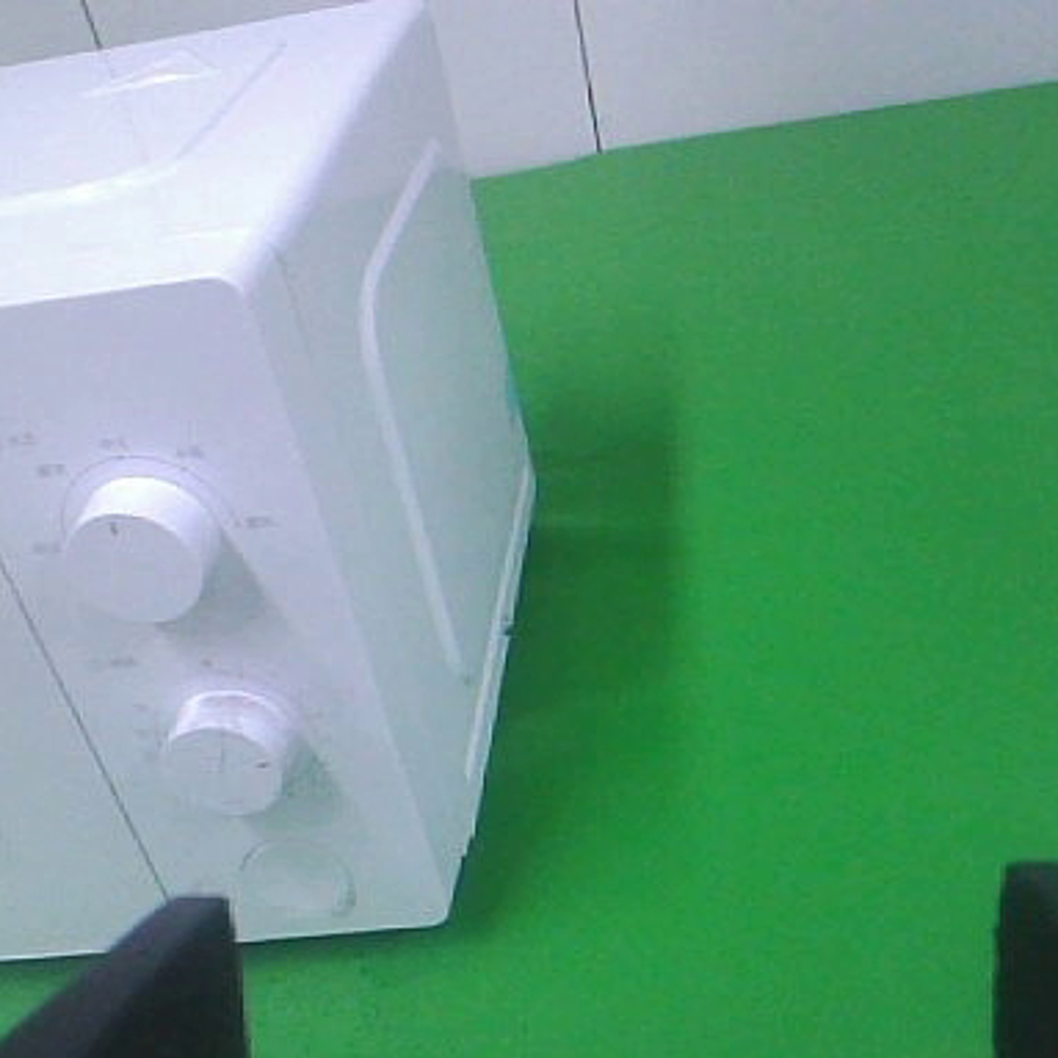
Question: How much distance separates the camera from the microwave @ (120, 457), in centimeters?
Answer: The microwave @ (120, 457) sits about 35.4 cm away.

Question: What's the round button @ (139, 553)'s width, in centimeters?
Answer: roughly 3.5 cm

